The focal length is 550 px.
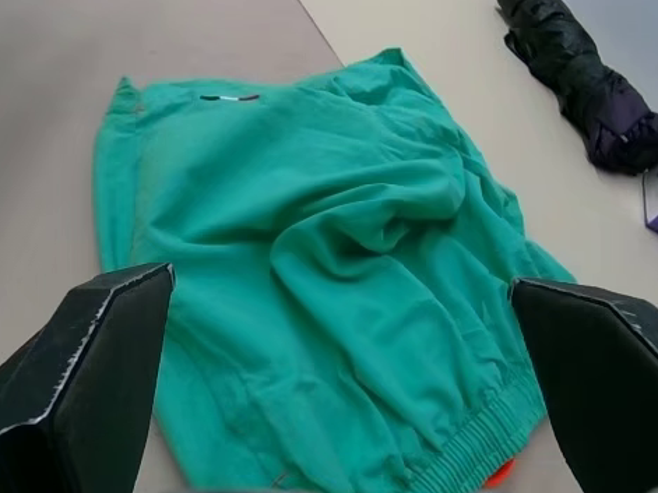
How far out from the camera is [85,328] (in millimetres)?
67

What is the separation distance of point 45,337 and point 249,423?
0.18m

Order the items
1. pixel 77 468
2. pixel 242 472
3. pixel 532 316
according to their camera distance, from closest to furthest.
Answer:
1. pixel 77 468
2. pixel 532 316
3. pixel 242 472

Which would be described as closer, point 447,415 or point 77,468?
point 77,468

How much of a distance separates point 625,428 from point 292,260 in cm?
23.9

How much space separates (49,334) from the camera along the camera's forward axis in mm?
65

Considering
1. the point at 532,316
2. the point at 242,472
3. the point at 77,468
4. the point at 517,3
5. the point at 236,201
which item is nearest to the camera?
the point at 77,468

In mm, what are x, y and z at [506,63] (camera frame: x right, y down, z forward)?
(196, -203, 613)

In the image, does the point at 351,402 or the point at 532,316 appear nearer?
the point at 532,316

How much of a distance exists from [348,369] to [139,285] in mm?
201

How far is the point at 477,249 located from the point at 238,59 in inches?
9.45

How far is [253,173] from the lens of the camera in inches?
12.37

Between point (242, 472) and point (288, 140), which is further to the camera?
point (288, 140)

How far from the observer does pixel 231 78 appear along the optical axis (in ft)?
1.38

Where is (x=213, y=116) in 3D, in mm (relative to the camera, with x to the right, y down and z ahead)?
(-69, -78, 327)

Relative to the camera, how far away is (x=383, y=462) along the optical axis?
25.0cm

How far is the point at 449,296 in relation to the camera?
325 mm

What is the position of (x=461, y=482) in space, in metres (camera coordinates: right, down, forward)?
(0.063, 0.111, 0.259)

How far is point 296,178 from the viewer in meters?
0.31

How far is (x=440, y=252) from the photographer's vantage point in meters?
0.34

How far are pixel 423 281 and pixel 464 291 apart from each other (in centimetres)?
2.7

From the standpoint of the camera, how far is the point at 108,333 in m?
0.07

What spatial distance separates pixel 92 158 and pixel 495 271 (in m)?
0.25
